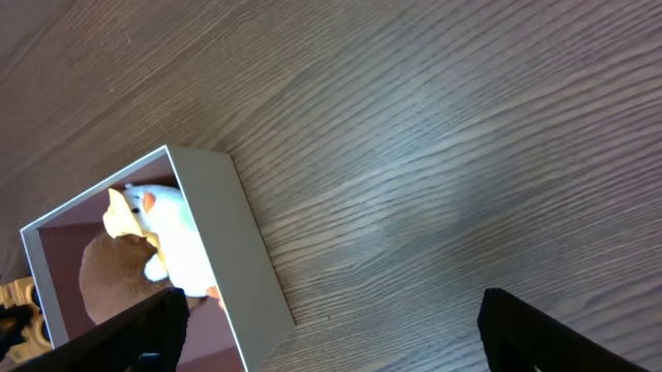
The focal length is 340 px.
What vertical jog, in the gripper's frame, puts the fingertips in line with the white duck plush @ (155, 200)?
7.2 centimetres down
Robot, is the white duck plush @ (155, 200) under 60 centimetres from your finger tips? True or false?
true
